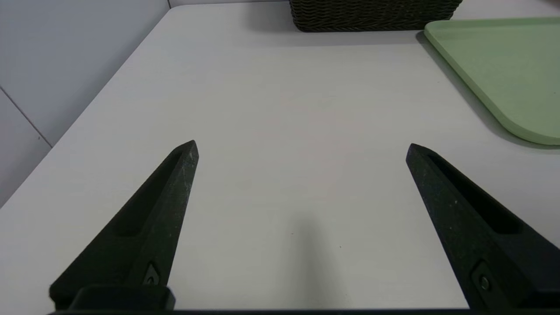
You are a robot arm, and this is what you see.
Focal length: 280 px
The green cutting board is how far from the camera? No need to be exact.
About 34 centimeters.
